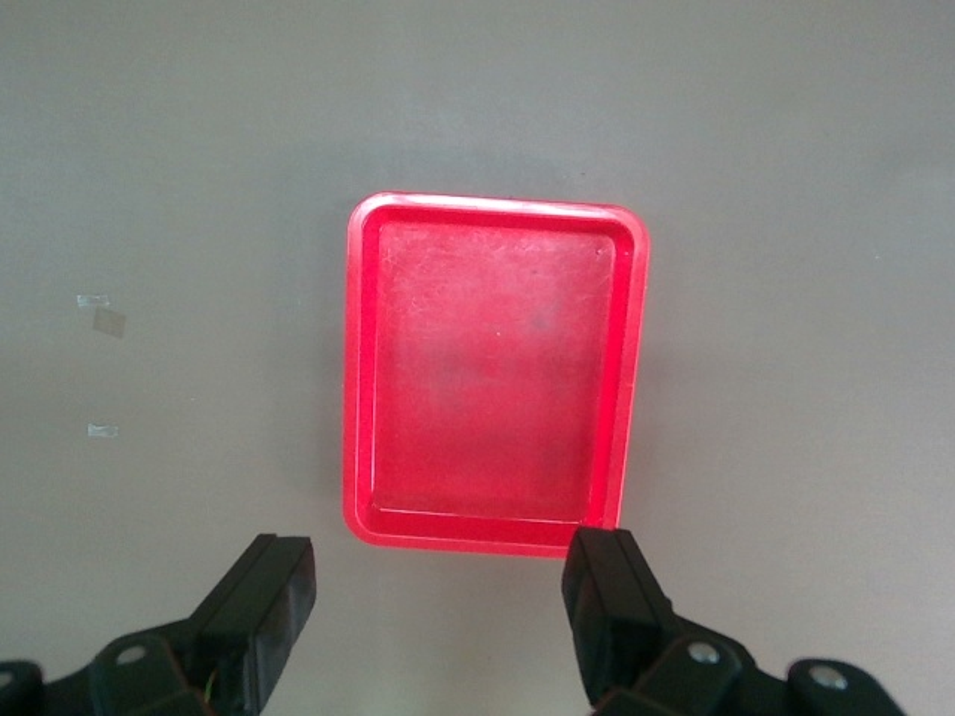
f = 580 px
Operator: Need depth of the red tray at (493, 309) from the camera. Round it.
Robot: roughly 21 inches
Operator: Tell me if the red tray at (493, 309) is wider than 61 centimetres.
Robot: no
